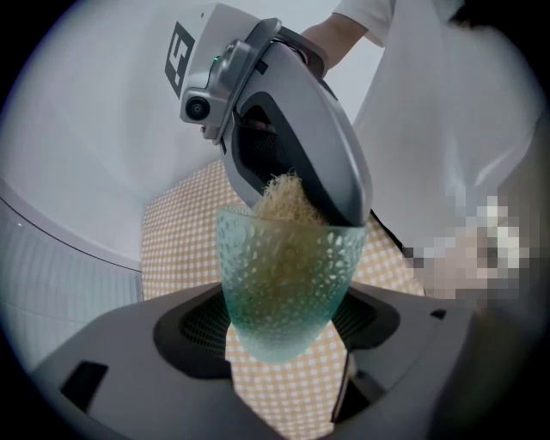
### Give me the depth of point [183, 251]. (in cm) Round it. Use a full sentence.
Looking through the camera, point [183, 251] is about 27 cm away.

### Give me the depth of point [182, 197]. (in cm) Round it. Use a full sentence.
Looking through the camera, point [182, 197] is about 36 cm away.

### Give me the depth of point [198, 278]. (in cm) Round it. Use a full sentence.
Looking through the camera, point [198, 278] is about 24 cm away.

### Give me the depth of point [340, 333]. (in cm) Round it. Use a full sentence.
Looking through the camera, point [340, 333] is about 6 cm away.

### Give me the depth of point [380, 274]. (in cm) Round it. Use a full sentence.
Looking through the camera, point [380, 274] is about 19 cm away.

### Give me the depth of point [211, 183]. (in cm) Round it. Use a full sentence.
Looking through the camera, point [211, 183] is about 36 cm away.

